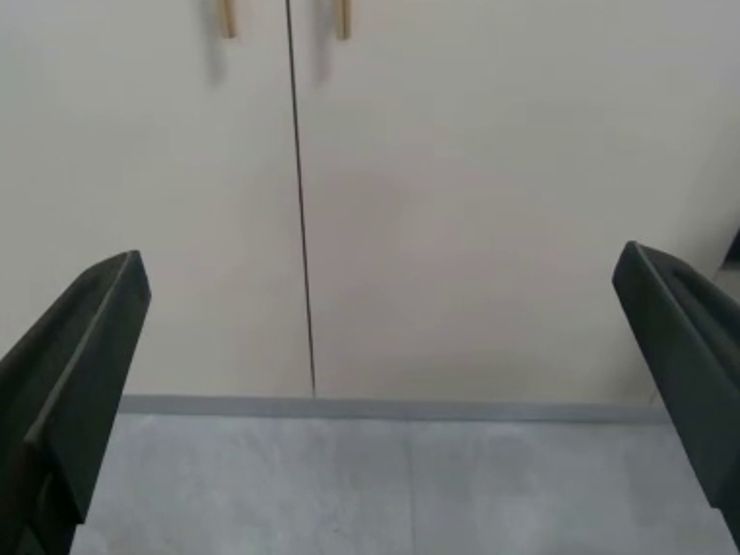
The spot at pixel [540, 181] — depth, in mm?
537 millimeters
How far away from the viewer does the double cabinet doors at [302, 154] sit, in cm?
51.2 centimeters
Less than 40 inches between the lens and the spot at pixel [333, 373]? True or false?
true
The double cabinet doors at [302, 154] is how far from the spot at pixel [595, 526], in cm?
53.2 centimeters
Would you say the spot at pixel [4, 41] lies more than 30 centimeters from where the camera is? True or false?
true
